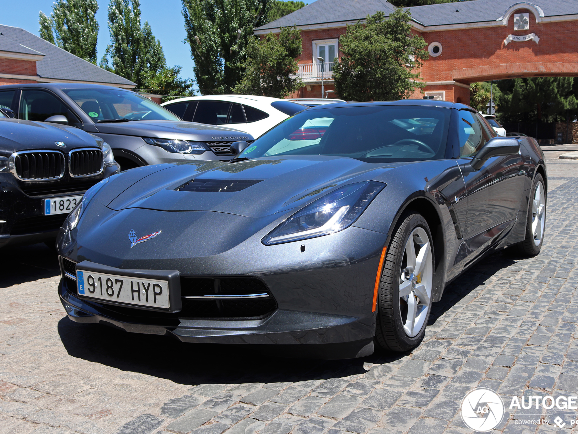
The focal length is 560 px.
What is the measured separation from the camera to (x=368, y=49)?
3035cm

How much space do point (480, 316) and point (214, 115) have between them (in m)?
6.92

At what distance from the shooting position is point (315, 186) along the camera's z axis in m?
2.82

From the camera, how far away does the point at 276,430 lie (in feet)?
6.98

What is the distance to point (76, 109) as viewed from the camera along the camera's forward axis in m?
6.59

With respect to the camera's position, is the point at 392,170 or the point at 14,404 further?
the point at 392,170

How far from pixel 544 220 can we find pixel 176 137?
4079mm

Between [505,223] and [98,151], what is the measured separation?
3.53 meters

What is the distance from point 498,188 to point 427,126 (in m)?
0.77

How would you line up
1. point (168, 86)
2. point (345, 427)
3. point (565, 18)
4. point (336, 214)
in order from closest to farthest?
point (345, 427)
point (336, 214)
point (565, 18)
point (168, 86)

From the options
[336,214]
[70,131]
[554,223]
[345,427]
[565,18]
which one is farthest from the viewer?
[565,18]

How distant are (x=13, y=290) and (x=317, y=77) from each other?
1307 inches

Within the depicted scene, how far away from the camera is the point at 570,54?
1255 inches

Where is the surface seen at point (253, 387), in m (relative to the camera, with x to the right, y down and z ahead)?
(-0.16, 0.77, 2.52)

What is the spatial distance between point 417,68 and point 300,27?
7.94 meters

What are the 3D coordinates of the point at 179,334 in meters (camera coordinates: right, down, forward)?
(-0.48, 0.51, 2.45)

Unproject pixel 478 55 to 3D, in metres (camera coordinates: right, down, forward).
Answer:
(11.63, -9.88, 33.89)

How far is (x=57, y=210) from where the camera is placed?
443cm

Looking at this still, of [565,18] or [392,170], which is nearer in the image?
[392,170]

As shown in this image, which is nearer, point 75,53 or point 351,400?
point 351,400

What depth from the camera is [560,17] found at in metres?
31.6

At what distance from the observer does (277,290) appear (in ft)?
7.86

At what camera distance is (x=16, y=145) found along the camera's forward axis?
4.29 metres
